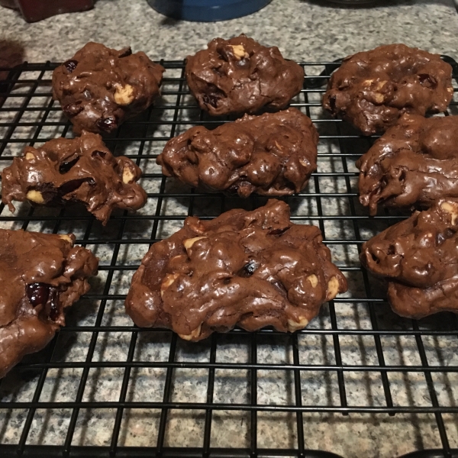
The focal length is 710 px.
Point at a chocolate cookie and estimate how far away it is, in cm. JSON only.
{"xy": [234, 275], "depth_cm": 30.5}
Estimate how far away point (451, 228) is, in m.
0.320
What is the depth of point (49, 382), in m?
0.320
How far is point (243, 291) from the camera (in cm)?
30.2
